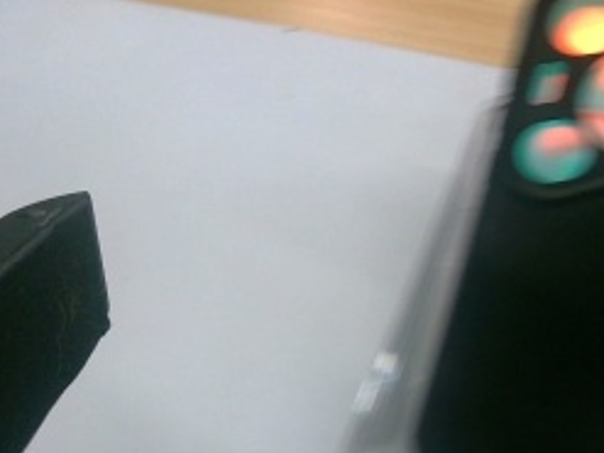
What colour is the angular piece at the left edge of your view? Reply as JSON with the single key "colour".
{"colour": "black"}

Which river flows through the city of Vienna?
The Danube flows through Vienna.

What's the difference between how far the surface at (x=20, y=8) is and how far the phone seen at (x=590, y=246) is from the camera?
10.5 inches.

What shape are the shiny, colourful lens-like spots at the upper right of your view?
They are mostly round, with a smaller squarish one among them.

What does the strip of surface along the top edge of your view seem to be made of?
Light-coloured wood

